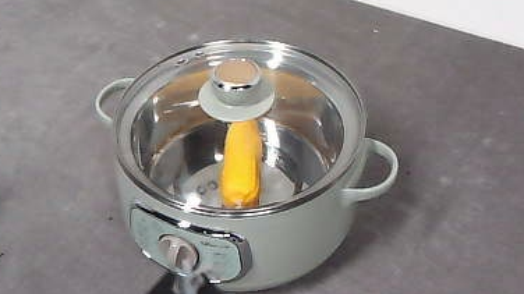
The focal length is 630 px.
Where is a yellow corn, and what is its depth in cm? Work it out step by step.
Location: (243, 151)
Edges: (224, 162), (260, 164)
Size in pixels = √((260 − 224)² + (164 − 162)²) = 36 px
Real size ≈ 3.6 cm
Distance = focal length × real size ÷ size in pixels = 630 × 3.6 ÷ 36 = 63.0 cm
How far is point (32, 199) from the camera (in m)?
0.719
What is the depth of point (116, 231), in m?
0.680
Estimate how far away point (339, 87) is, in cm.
61.1
